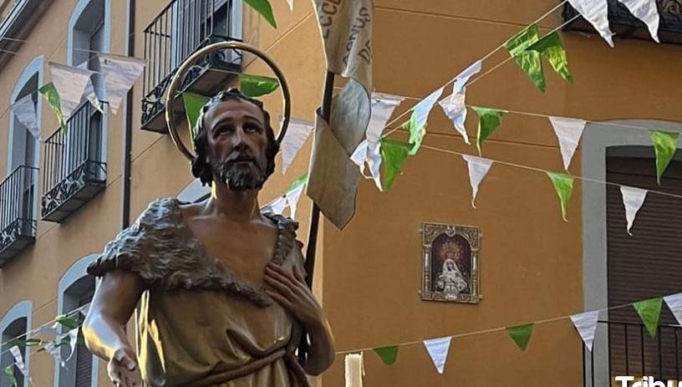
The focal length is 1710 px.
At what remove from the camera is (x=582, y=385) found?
9.44m

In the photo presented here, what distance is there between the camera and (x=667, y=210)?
991cm

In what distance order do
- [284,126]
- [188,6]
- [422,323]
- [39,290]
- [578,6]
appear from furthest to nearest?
[39,290] > [188,6] > [422,323] > [578,6] > [284,126]

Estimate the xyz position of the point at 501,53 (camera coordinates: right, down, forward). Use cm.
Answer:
(90, -78, 955)

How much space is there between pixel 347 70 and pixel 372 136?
4722mm

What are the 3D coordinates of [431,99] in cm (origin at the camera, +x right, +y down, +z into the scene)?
(40, -41, 750)

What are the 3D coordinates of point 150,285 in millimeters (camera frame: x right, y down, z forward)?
(-319, 154, 2855)

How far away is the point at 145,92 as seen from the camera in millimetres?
12065

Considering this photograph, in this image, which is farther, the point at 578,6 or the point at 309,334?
the point at 578,6

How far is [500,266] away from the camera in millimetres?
9361

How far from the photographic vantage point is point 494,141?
31.3ft

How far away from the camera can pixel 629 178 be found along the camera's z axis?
991 cm

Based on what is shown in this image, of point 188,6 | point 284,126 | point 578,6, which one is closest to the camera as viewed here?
point 284,126

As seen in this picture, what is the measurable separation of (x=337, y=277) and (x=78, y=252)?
491 cm

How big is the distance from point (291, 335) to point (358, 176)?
0.30 metres

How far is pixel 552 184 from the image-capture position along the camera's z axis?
31.3 ft

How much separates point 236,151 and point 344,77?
0.75ft

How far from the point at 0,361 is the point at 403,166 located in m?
8.10

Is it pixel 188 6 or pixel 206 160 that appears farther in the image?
pixel 188 6

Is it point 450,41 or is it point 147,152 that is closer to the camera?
point 450,41

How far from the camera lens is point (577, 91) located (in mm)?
9704

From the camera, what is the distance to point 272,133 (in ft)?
9.79

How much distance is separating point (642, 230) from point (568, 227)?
0.55m
